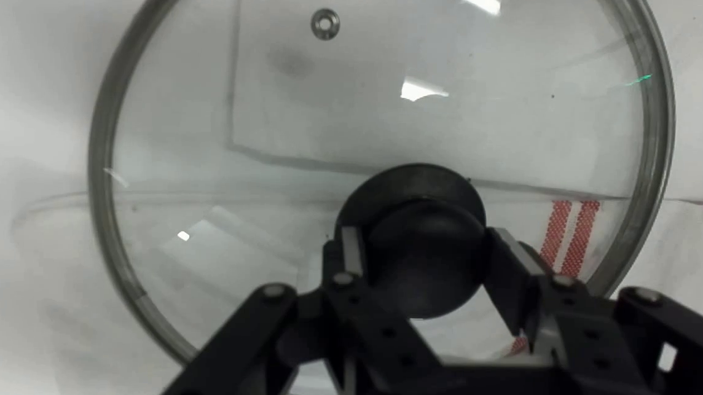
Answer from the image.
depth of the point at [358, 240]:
15.2 cm
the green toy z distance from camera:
no green toy visible
